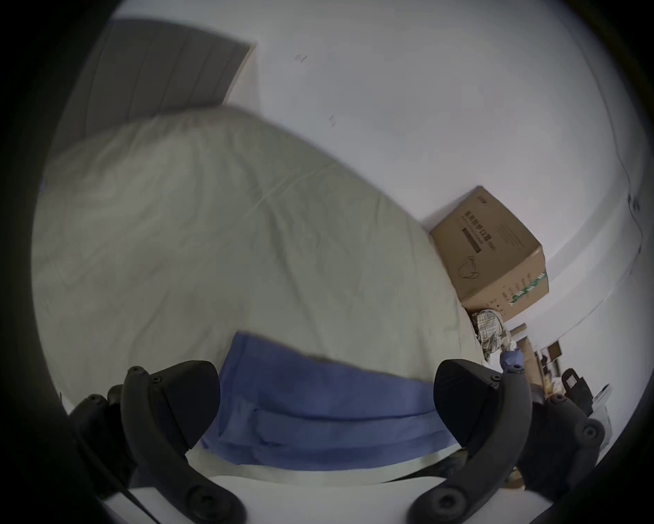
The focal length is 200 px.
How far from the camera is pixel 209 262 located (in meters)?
0.23

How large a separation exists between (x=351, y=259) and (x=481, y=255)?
2.678ft

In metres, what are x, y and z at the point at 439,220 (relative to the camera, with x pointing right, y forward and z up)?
(0.753, 1.173, 0.280)

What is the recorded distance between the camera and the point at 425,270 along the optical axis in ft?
2.27

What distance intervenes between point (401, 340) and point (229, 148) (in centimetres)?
62.0

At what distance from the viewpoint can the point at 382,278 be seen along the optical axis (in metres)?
0.46

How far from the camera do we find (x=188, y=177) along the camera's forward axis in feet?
0.95

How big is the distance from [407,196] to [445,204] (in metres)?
0.27

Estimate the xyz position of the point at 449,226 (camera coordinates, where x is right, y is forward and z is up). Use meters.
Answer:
(0.776, 1.084, 0.227)

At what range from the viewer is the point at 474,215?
0.93m

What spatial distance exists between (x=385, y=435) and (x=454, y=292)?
0.80m

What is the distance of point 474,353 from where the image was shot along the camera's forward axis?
593mm

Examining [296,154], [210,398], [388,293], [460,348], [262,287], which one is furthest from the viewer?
[296,154]

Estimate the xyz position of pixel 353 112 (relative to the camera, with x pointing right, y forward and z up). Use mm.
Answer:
(130, 809, 753)

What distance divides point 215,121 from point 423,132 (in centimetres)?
96.5

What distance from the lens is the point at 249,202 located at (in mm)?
349

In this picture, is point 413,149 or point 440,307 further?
point 413,149

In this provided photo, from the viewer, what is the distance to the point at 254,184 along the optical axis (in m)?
0.39

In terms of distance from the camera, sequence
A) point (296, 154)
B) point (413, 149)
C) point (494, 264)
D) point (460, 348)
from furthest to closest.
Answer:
point (413, 149) > point (494, 264) > point (296, 154) > point (460, 348)

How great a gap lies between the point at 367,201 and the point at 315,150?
36.2 cm

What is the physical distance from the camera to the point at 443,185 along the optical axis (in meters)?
1.00

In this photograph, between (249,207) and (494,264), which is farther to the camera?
(494,264)

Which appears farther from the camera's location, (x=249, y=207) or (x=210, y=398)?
(x=249, y=207)
